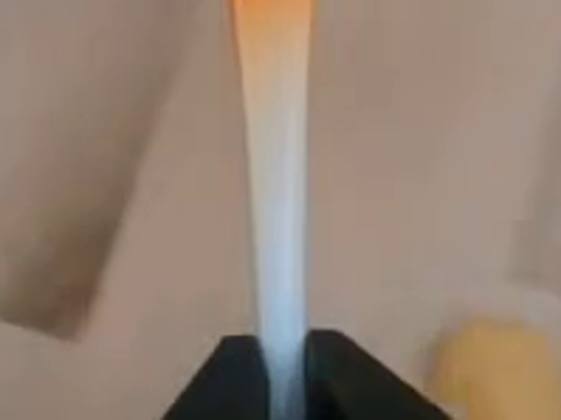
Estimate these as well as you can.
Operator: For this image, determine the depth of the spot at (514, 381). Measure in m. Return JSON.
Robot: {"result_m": 0.151}
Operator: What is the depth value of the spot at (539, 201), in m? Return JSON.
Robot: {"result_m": 0.165}
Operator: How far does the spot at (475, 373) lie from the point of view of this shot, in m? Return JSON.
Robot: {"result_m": 0.153}
